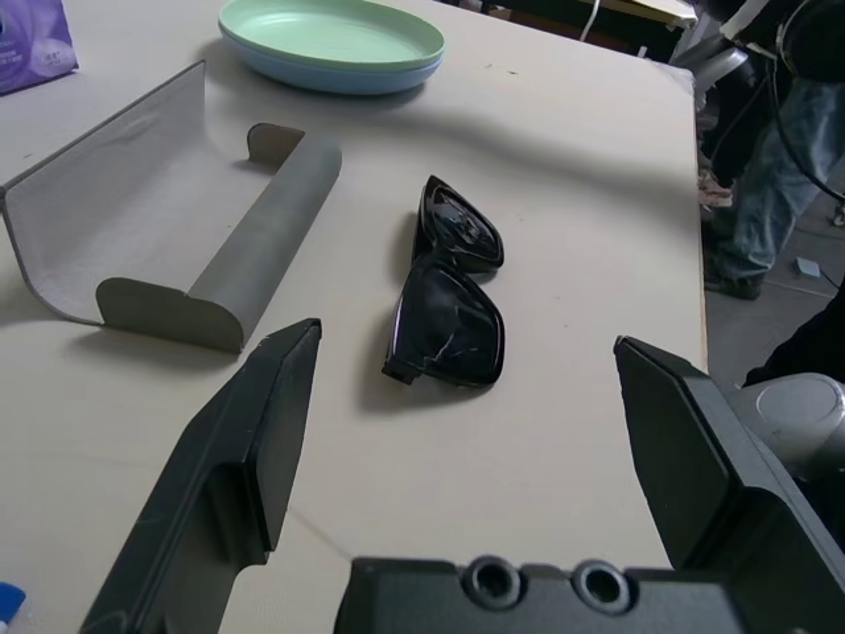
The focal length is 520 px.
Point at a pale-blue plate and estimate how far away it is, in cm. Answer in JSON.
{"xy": [330, 73], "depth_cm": 40.2}
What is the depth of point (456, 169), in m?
0.37
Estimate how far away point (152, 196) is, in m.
0.28
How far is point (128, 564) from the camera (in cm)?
6.3
